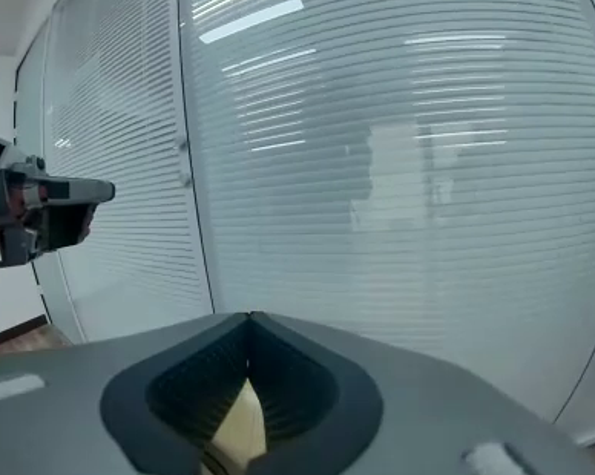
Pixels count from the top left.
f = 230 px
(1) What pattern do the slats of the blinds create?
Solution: The slats create a pattern of narrow, closely spaced horizontal stripes.
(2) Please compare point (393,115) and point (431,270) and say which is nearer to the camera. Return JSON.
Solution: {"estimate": "point (393,115)"}
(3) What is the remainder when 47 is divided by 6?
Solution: The remainder is 5, since 6 multiplied by 7 is 42.
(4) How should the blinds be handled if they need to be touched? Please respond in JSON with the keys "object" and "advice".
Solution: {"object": "blinds", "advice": "Check for glass in front of them first, and if the slats can be reached, touch them lightly so that they do not bend."}
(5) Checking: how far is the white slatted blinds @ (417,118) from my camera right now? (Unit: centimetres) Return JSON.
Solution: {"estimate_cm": 38.2}
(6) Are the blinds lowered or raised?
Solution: Lowered
